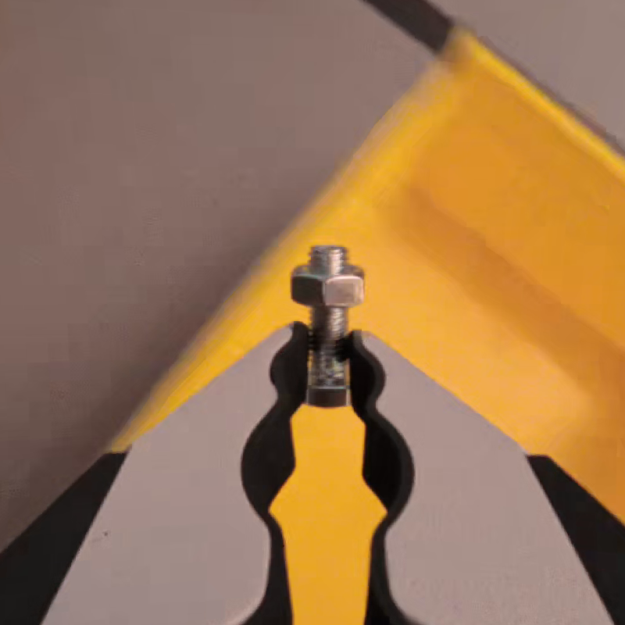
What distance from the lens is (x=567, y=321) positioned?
1.122ft

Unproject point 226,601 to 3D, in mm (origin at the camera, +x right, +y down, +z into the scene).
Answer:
(-10, 34, 69)

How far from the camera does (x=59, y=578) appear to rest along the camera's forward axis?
74mm

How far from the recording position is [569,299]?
0.335 metres

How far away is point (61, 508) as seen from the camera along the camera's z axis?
0.279 feet

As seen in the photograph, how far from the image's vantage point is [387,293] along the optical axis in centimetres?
33.6

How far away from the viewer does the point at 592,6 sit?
379mm

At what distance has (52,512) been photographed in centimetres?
8.4

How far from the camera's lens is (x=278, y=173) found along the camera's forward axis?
343 millimetres

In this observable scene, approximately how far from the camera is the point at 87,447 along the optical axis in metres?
0.308
